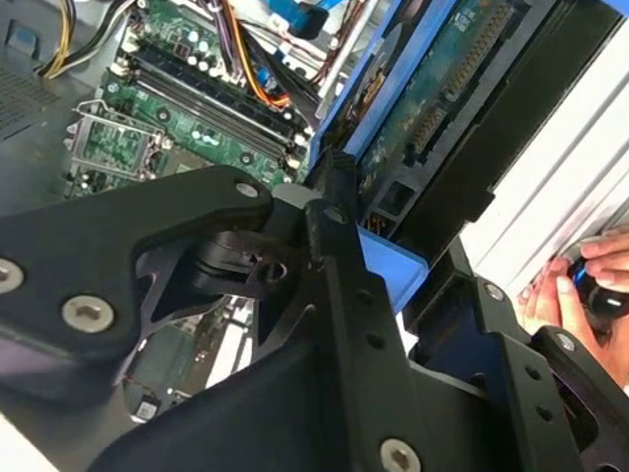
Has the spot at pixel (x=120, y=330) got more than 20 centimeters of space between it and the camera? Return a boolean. false
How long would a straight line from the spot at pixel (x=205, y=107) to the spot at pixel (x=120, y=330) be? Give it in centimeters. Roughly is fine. 38 centimeters
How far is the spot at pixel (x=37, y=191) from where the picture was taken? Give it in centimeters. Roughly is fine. 43 centimeters
